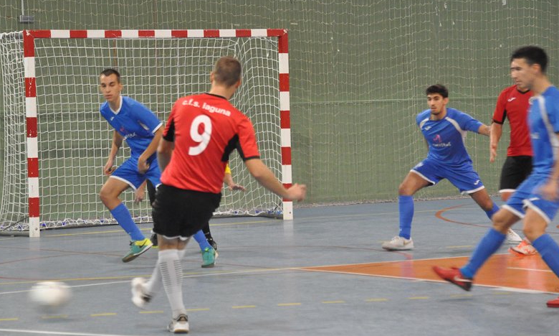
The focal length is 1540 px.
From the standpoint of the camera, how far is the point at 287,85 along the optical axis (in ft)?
70.5

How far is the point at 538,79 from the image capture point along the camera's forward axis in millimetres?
9963

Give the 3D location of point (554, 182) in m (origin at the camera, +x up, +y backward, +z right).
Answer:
(-0.09, -9.44, 1.68)

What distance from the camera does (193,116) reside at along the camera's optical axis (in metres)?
9.12

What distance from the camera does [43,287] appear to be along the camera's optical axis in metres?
10.1

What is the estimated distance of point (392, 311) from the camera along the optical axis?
33.3 ft

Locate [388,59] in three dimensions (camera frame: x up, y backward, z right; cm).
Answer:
(188, -2665, 189)

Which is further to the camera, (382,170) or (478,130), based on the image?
(382,170)

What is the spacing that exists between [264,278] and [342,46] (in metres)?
13.5

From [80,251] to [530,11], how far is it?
1384cm

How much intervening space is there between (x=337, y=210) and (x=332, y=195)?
6.69ft

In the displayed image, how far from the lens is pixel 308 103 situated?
25490 mm

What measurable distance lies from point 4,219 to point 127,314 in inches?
456

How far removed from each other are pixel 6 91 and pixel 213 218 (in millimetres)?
3598

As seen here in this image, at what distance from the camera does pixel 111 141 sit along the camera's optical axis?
2320 centimetres

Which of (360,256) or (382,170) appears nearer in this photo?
(360,256)

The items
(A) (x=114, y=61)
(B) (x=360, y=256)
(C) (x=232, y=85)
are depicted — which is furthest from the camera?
(A) (x=114, y=61)

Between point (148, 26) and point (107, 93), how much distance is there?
8.83 m

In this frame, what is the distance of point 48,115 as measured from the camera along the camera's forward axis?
22.3m

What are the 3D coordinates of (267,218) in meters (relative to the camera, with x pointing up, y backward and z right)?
(-0.74, -22.54, -0.17)

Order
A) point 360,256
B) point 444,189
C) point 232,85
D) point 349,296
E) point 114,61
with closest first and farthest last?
point 232,85
point 349,296
point 360,256
point 114,61
point 444,189

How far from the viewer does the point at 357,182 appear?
26426mm

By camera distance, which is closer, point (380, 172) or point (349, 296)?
point (349, 296)
